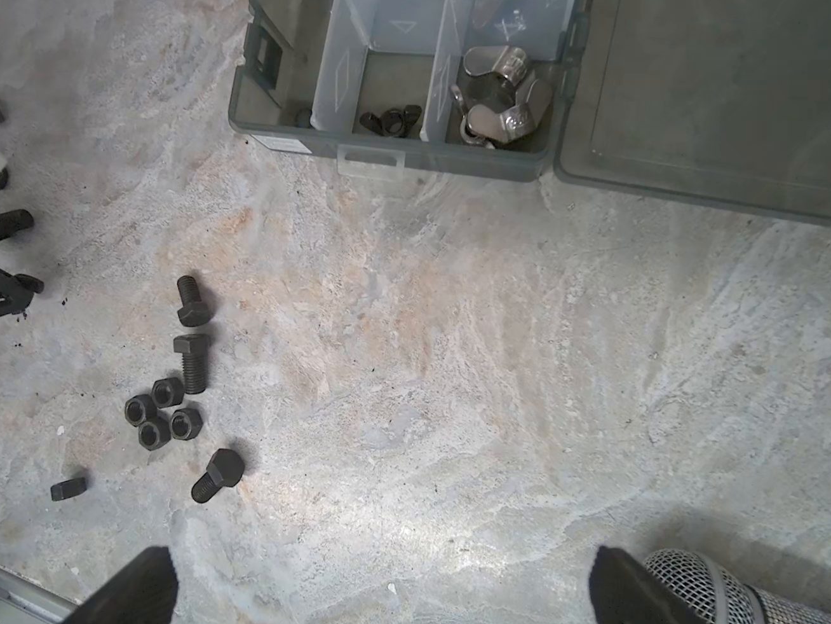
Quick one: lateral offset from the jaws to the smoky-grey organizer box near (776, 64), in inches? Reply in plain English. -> The lateral shift required before the jaws line up with the smoky-grey organizer box near (776, 64) is 8.7 inches right.
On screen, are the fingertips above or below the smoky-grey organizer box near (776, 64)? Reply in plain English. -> The fingertips appear below the smoky-grey organizer box near (776, 64) in the picture.
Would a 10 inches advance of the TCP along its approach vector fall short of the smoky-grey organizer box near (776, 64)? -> no
